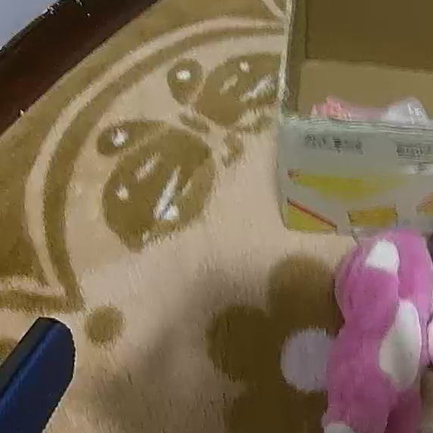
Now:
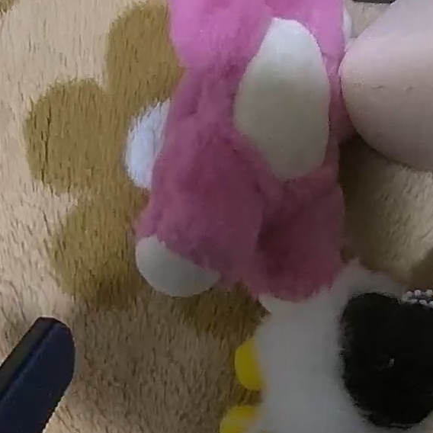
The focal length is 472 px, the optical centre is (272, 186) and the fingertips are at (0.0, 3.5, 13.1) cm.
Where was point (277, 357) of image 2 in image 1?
out of view
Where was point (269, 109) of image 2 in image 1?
[395, 355]
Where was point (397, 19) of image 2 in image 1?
out of view
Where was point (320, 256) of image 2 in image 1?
[410, 432]
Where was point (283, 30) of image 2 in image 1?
[404, 308]
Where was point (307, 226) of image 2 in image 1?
[405, 416]
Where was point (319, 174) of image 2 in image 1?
[412, 388]
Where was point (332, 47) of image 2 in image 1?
[425, 315]
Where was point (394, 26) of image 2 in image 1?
out of view
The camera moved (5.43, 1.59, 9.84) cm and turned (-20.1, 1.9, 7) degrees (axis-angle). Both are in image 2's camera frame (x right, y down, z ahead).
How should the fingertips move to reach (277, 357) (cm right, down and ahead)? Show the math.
In image 1: out of view, so can't triangulate
Depth by eye ≈ 11.0 cm
Right of the camera ≈ 0.1 cm
Down from the camera ≈ 4.2 cm
Offset = (right, down, depth) - fingertips = (0.1, 4.2, 11.0) - (0.0, 3.5, 13.1) = (0.1, 0.7, -2.1) cm
Between the fingers? yes
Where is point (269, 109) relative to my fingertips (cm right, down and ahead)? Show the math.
In image 1: (395, 355)
Lens distortion: too large to triangulate
Depth by eye ≈ 11.2 cm
Right of the camera = (x - centre x) × depth / focal length = (269 - 272) × 11.2 / 472 = -0.1 cm
Down from the camera = (y - centre y) × depth / focal length = (109 - 186) × 11.2 / 472 = -1.8 cm
Offset = (right, down, depth) - fingertips = (-0.1, -1.8, 11.2) - (0.0, 3.5, 13.1) = (-0.1, -5.3, -1.9) cm
Between the fingers? no
